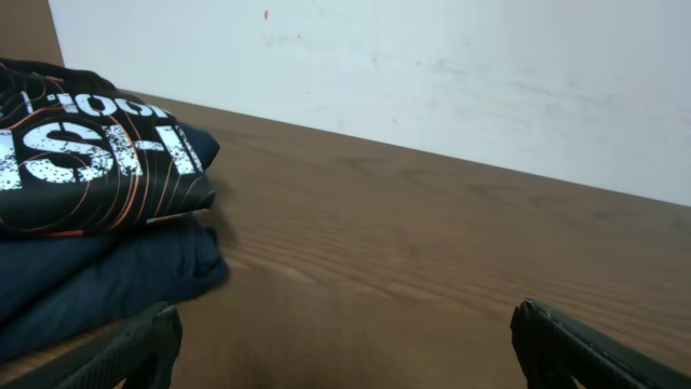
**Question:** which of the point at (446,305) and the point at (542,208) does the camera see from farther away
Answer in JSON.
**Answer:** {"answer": "point at (542,208)"}

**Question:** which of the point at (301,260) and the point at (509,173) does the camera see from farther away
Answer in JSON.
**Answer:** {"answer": "point at (509,173)"}

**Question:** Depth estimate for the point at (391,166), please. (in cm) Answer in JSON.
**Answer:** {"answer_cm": 54.9}

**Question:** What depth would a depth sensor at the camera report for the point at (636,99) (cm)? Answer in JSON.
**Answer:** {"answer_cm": 53.6}

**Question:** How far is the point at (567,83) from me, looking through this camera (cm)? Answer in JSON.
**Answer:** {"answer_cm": 53.6}

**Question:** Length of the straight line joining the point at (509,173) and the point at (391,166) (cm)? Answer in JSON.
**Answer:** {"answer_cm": 22.0}

